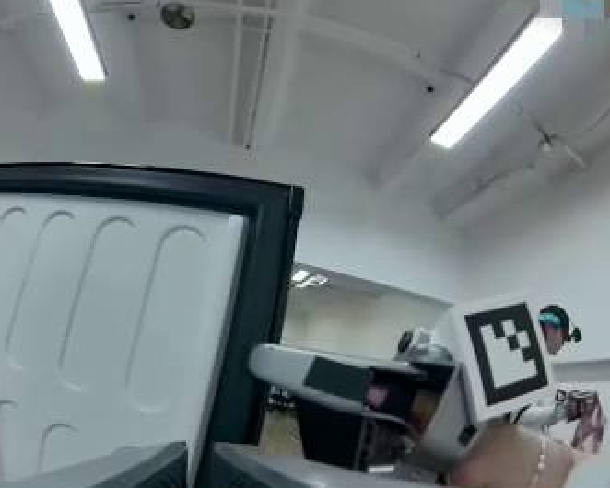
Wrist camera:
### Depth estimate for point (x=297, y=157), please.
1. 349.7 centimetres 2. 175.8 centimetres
1

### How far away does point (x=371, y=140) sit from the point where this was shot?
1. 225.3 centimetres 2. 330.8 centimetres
2

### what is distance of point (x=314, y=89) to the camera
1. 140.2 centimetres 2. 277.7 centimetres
2

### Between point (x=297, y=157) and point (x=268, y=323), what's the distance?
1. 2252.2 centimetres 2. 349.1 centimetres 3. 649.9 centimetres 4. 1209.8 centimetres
2

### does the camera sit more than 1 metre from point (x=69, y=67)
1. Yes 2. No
1

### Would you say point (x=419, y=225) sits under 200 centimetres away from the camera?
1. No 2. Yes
1

